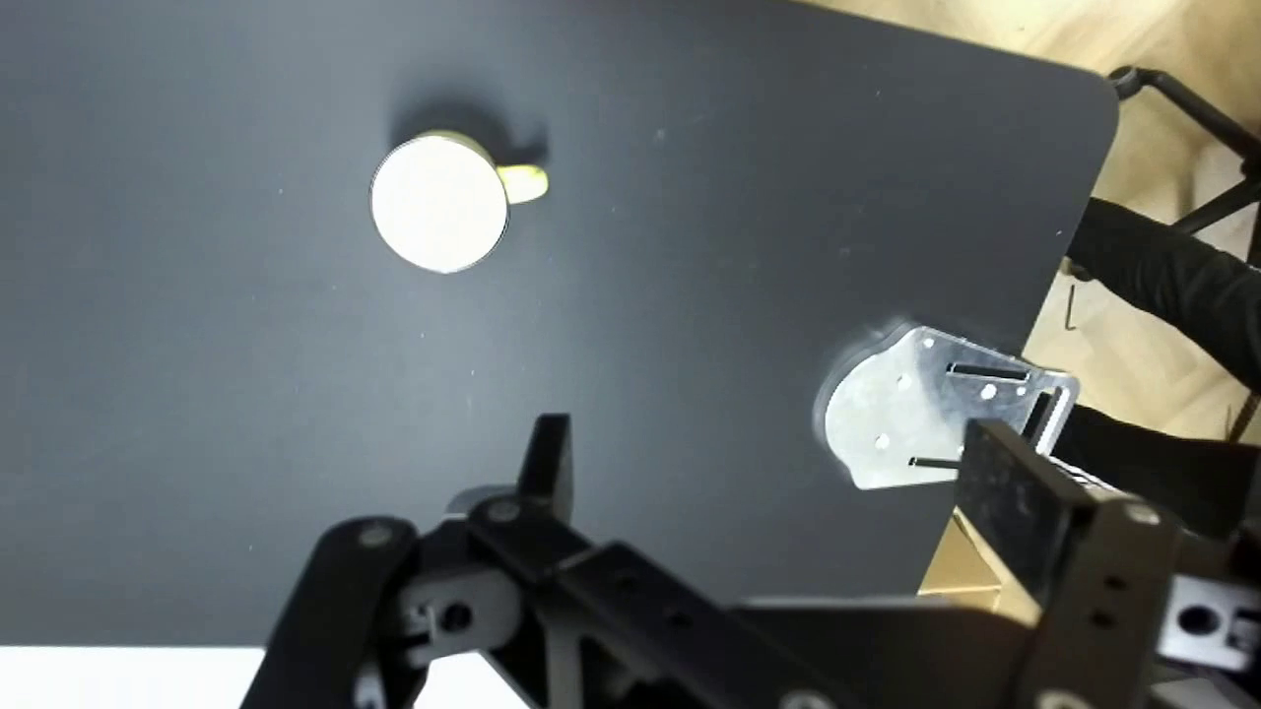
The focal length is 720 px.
[request] is the cup over 4cm wide
1: No
2: Yes
[reply] 2: Yes
[request] How far into the scene is the cup, counting from the camera?
1: 50.6cm
2: 22.4cm
3: 33.7cm
[reply] 1: 50.6cm
